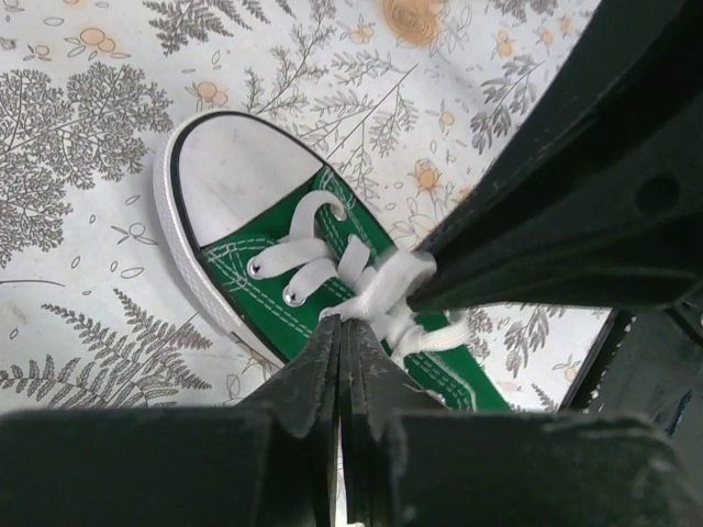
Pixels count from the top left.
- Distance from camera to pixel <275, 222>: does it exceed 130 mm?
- Yep.
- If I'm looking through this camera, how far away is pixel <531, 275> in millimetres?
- 121 mm.
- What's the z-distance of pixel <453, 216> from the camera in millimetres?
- 148 mm.
